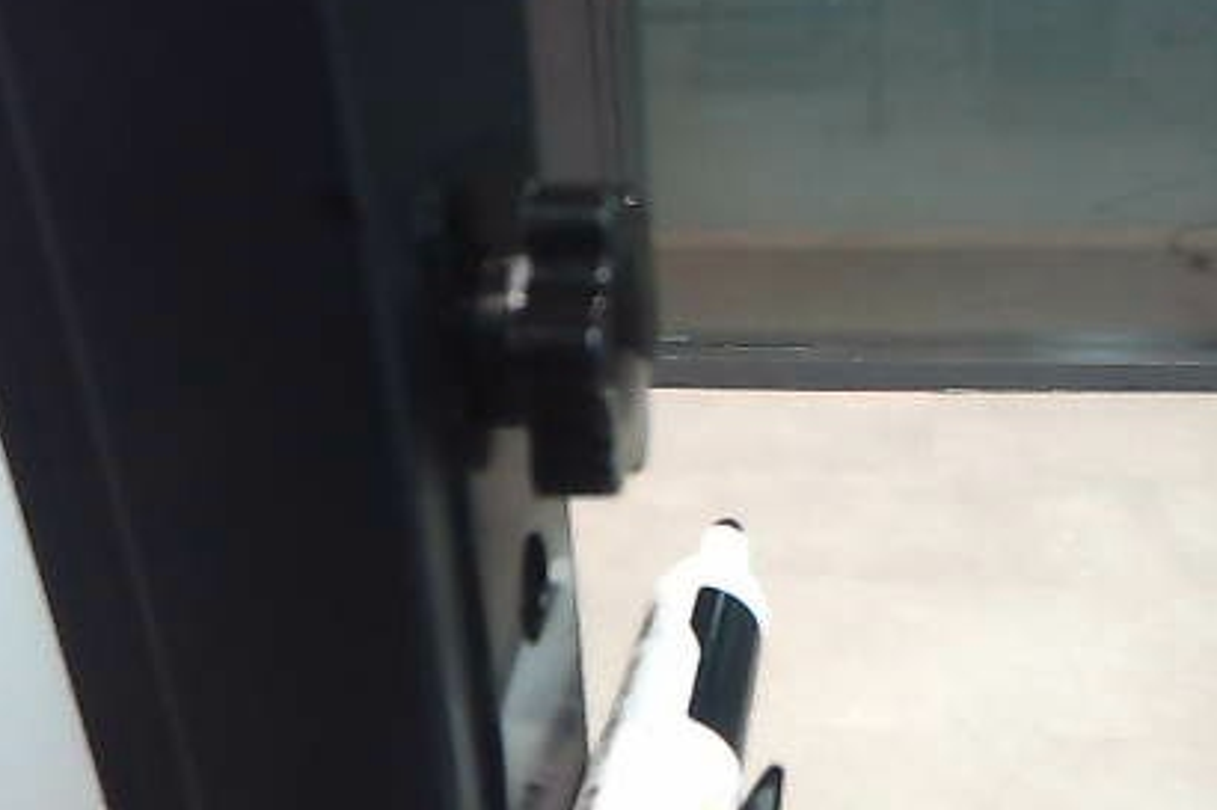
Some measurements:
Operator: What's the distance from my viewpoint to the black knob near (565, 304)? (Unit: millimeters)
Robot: About 92 mm.
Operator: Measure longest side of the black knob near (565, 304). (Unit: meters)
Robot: About 0.022 m.
